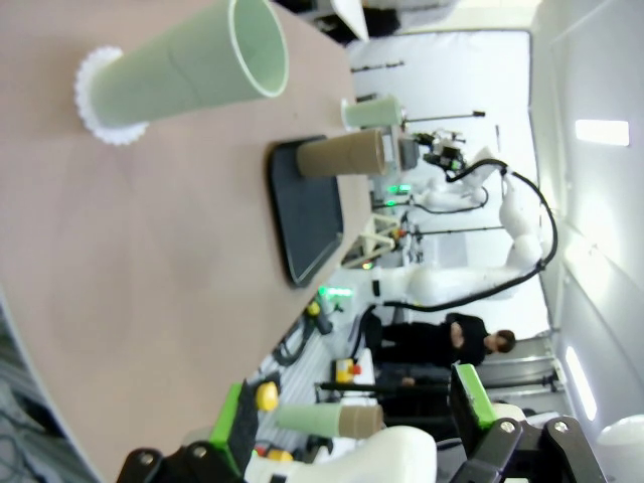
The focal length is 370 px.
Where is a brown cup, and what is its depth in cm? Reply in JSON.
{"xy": [356, 153], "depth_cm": 55.6}
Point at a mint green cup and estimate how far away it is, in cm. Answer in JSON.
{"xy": [222, 57], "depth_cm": 20.1}
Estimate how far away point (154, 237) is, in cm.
35.2
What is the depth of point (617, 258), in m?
2.290
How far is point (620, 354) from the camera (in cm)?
222.0
